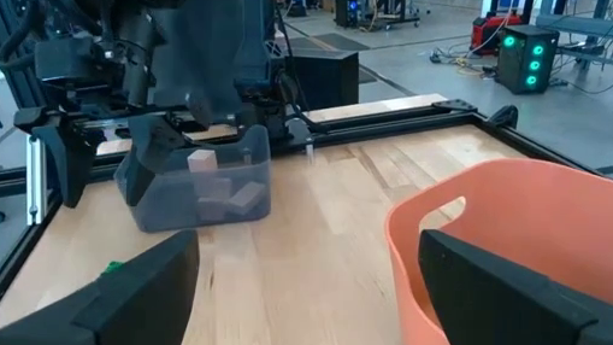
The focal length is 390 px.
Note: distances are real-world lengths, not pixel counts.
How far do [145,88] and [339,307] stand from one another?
26.3 centimetres

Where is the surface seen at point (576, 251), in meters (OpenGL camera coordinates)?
(0.226, -0.066, -0.338)

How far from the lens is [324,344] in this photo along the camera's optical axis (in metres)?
0.330

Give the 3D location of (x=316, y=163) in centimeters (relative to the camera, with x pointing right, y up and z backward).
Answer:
(1.4, 1.5, -62.7)

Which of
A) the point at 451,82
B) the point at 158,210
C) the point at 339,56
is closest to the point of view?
the point at 158,210

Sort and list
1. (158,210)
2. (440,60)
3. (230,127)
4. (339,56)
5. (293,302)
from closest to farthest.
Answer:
(293,302) < (158,210) < (230,127) < (339,56) < (440,60)

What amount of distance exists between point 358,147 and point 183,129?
14.43 inches

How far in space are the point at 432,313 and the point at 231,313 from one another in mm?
182

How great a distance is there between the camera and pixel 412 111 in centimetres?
75.5

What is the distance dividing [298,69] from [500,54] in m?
2.072

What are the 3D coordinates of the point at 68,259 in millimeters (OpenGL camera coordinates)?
(-288, -105, -445)

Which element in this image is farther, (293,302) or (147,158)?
(293,302)

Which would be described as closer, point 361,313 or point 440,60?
point 361,313

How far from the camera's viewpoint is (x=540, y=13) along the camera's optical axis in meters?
3.603

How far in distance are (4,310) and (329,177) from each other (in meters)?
0.427

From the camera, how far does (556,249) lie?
0.348 meters

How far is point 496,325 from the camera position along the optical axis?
7.8cm

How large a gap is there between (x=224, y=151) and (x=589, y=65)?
4.119 metres

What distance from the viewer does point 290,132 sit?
2.216 feet

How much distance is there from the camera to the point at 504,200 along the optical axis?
354mm

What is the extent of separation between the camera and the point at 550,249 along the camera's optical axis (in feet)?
1.152

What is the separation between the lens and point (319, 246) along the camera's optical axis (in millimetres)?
445

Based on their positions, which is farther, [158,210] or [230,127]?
[230,127]
